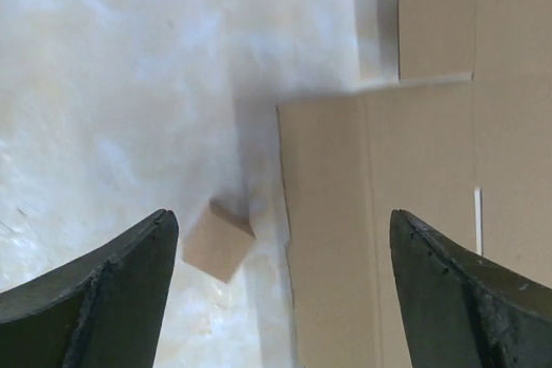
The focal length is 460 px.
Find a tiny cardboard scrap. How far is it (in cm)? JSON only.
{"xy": [220, 240], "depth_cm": 20.9}
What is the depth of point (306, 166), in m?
0.23
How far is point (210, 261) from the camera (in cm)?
21.0
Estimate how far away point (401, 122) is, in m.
0.23
